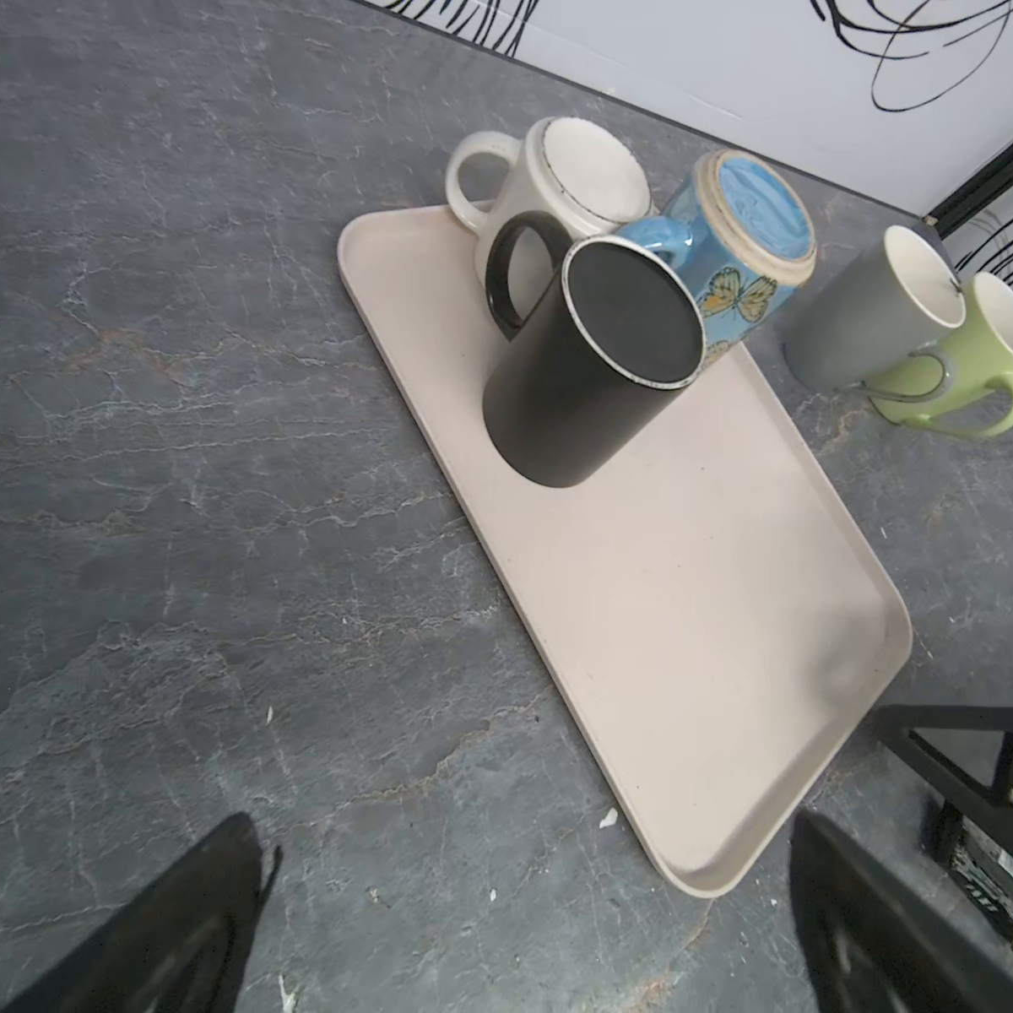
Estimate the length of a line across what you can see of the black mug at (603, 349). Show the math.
Physical size: about 9.2 cm
Edges: (509, 348), (702, 352)
Size in the image = sqrt((702 - 509)^2 + (352 - 348)^2) = 193 px
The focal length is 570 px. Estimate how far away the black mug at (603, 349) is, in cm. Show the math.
Distance = focal length * physical size / size in the image = 570 * 9.2 / 193 = 27.2 cm
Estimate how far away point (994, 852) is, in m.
0.35
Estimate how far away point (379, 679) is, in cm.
25.0
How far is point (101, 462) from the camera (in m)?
0.23
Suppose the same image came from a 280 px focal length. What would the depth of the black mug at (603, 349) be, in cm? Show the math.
Distance = focal length * physical size / size in the image = 280 * 9.2 / 193 = 13.3 cm
